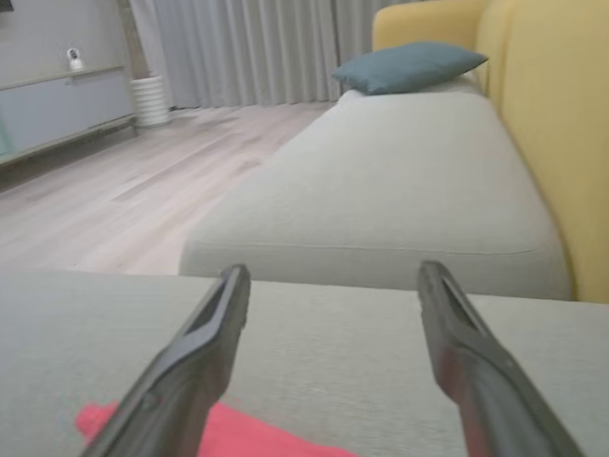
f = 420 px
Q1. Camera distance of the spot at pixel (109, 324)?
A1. ~0.39 metres

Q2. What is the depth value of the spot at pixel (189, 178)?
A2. ~2.05 metres

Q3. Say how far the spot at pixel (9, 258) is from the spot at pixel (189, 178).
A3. ~0.82 metres

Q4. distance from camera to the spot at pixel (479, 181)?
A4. ~0.66 metres

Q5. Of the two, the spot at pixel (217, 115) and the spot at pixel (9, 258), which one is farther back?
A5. the spot at pixel (217, 115)

